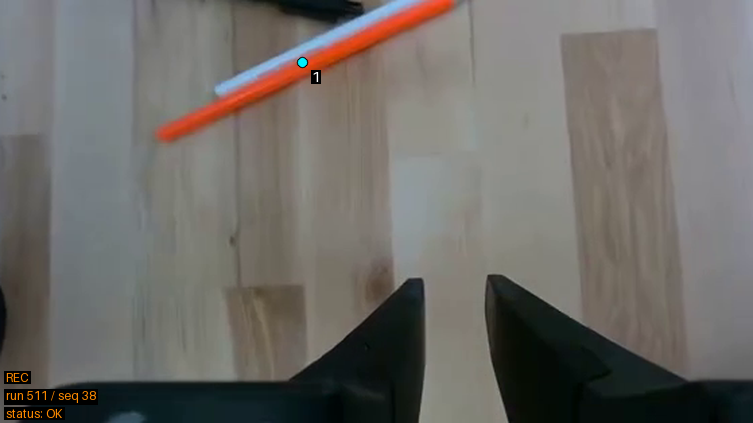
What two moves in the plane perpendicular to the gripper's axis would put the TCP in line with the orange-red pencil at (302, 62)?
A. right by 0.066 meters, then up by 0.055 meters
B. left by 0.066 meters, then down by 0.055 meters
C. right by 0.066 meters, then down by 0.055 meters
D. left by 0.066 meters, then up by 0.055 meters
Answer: D
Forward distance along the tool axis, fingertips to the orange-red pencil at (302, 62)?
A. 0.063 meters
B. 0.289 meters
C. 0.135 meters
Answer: C
